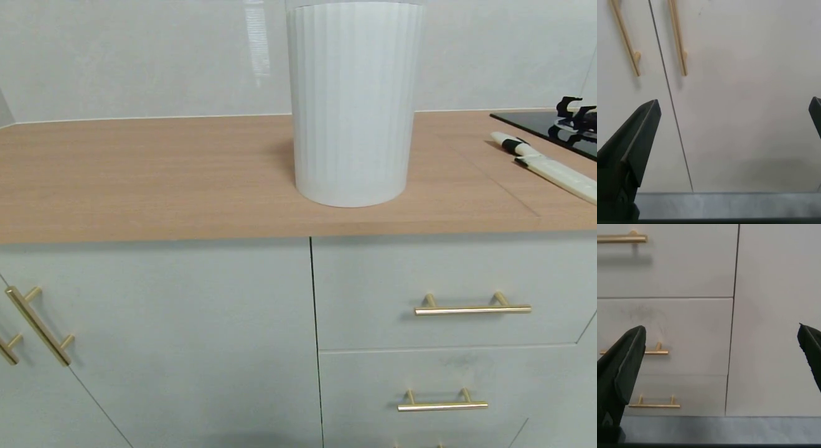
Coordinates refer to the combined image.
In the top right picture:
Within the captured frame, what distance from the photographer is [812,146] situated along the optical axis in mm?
481

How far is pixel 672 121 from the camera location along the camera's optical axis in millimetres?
436

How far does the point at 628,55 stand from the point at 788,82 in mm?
272

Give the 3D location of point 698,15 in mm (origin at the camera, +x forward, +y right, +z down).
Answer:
(290, -14, -136)

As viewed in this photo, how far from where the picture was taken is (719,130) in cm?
45.1

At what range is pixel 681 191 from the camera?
0.652 m

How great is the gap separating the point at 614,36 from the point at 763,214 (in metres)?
0.699

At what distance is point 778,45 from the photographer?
1.030ft

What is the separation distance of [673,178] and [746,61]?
0.416 meters

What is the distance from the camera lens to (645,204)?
77.0cm

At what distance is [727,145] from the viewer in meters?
0.485

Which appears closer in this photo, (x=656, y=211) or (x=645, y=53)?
(x=645, y=53)

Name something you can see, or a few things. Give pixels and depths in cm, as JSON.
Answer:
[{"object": "cabinet doors", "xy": [772, 93], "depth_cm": 37.8}]

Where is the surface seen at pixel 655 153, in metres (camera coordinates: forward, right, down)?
(0.516, -0.133, 0.104)

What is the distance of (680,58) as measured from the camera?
32.3 centimetres

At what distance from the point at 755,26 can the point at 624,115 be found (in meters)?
0.304

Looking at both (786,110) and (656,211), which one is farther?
(656,211)
